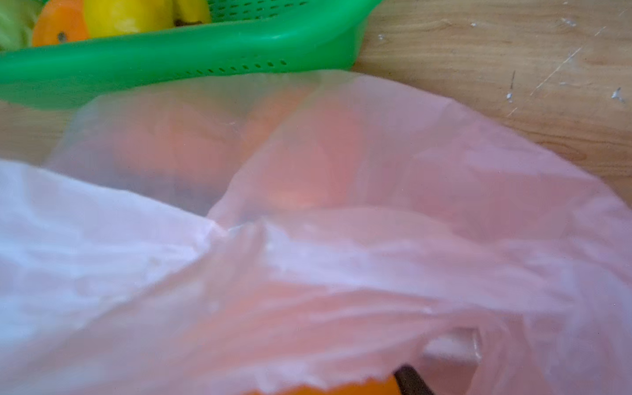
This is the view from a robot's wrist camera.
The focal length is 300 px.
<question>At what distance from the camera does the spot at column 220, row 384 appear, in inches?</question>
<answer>2.9 in</answer>
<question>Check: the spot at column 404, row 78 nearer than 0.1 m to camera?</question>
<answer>no</answer>
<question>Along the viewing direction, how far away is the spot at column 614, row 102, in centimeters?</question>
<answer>17.3 cm</answer>
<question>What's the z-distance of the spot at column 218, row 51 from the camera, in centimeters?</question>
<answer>12.0 cm</answer>
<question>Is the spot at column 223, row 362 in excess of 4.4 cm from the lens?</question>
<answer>yes</answer>
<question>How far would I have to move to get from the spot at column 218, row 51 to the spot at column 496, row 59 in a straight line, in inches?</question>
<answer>6.7 in</answer>
